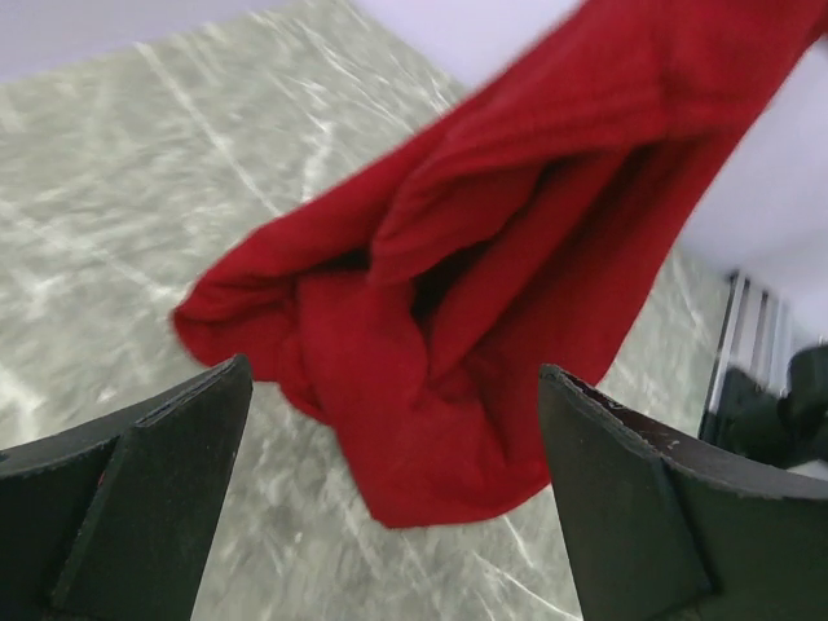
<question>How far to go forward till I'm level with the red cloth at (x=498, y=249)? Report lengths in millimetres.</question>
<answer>About 137 millimetres.</answer>
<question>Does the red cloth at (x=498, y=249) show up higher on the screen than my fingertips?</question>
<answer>Yes.</answer>
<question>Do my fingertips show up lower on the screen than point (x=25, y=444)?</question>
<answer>No.</answer>
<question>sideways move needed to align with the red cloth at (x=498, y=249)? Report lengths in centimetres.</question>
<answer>Best guess: 5.5 centimetres to the right.</answer>
